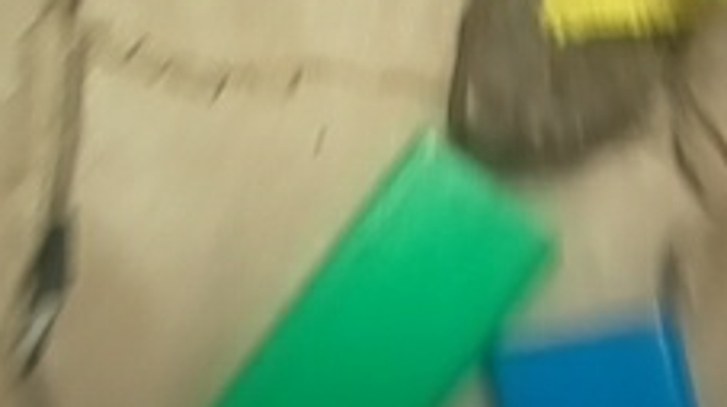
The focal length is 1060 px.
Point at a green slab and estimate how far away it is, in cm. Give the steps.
Location: (395, 318)
Endpoints: (304, 282), (450, 392)
Size in the image = √((450 − 304)² + (392 − 282)²) = 183 px
True size ≈ 2.9 cm
Distance = focal length × true size ÷ size in the image = 1060 × 2.9 ÷ 183 = 16.8 cm
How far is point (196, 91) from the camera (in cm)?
18.1
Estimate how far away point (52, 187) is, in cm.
18.0
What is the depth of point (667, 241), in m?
0.180
